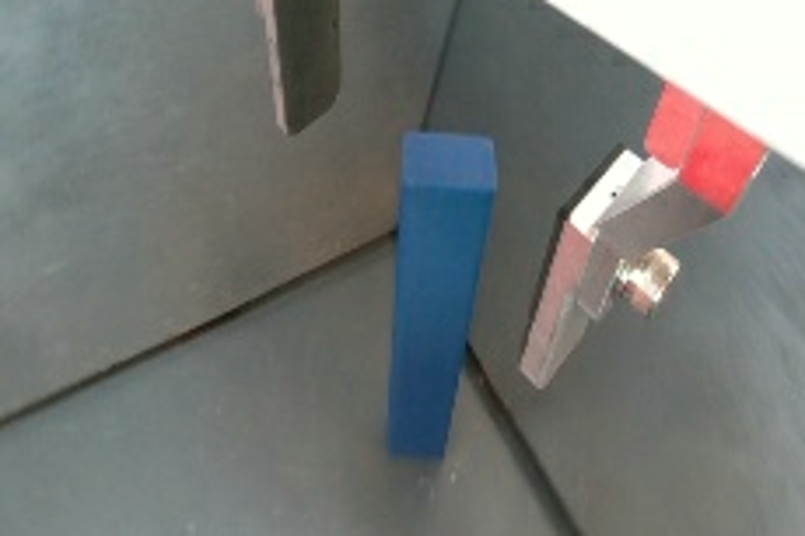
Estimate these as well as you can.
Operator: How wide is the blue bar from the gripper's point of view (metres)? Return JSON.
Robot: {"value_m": 0.030}
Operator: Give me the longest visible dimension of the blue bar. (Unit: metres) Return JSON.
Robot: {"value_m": 0.146}
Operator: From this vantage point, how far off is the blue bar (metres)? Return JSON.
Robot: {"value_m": 0.185}
